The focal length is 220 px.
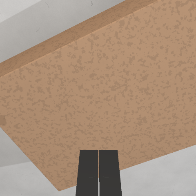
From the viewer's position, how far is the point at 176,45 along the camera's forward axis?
0.549 feet

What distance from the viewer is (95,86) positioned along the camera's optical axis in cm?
18.4

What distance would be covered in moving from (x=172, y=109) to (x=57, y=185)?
15.1 cm

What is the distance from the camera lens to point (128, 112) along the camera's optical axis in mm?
198

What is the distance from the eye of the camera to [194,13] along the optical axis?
0.156 m

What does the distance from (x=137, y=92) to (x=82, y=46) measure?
0.198 ft

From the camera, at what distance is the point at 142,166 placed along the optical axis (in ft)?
1.038

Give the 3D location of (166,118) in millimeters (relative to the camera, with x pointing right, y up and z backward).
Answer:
(62, -19, -203)

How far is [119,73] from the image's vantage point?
178 millimetres

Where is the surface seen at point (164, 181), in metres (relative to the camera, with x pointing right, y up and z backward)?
(0.101, -0.126, -0.334)

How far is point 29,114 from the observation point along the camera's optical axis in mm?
197

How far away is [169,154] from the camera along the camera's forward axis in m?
0.306

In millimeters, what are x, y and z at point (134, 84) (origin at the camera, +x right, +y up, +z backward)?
(30, 11, -184)

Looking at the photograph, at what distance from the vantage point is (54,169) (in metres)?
0.234
